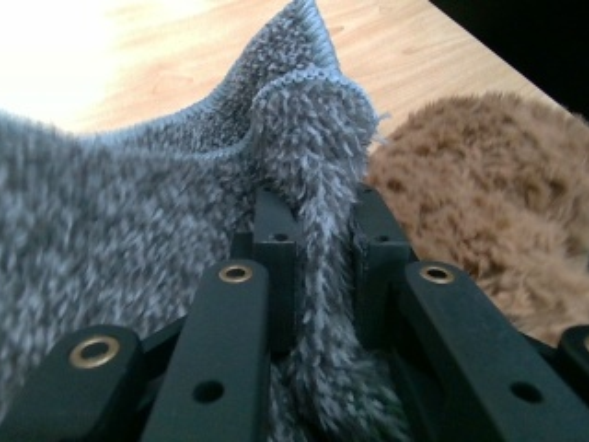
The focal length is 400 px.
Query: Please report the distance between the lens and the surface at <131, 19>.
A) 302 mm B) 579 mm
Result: A) 302 mm
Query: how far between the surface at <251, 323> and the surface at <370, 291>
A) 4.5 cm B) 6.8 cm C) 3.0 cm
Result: C) 3.0 cm
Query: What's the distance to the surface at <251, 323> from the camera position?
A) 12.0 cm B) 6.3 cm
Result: B) 6.3 cm
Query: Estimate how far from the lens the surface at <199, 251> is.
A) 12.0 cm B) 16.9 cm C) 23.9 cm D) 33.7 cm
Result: A) 12.0 cm
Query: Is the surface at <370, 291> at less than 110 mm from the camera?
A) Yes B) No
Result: A) Yes
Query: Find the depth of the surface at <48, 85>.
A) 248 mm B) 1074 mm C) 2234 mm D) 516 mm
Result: A) 248 mm
